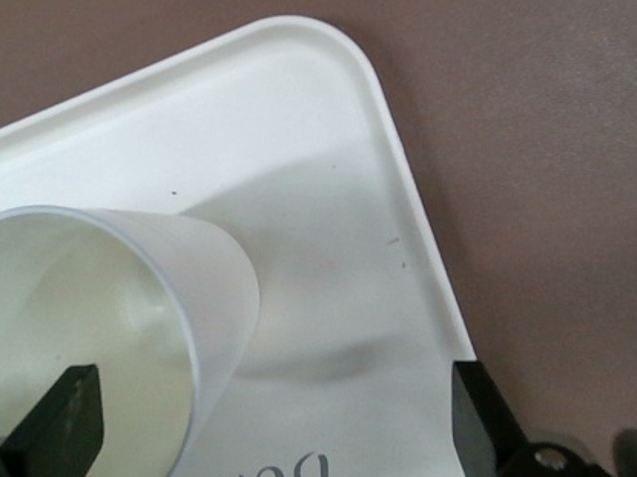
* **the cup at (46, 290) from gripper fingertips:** 7.8 cm
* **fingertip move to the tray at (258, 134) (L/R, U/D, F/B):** 0.9 cm left, 6.1 cm up, 5.5 cm forward
